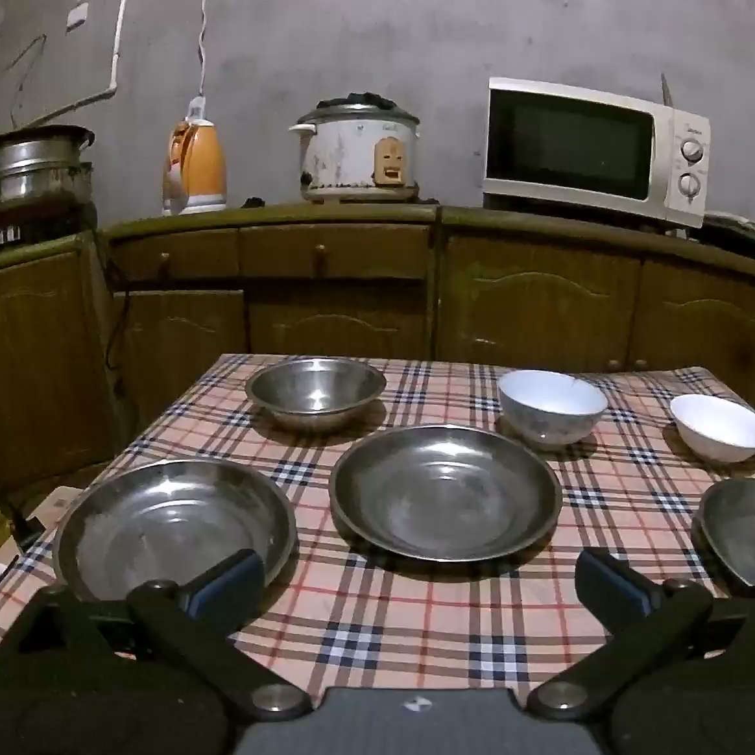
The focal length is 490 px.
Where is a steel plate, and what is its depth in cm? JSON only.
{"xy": [440, 493], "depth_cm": 46.0}
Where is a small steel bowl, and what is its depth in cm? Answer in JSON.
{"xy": [310, 394], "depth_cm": 59.6}
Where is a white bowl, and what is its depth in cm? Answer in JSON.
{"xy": [742, 431], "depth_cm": 54.8}
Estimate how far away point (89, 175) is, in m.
1.060
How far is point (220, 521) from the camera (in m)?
0.395
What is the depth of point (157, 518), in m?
0.387
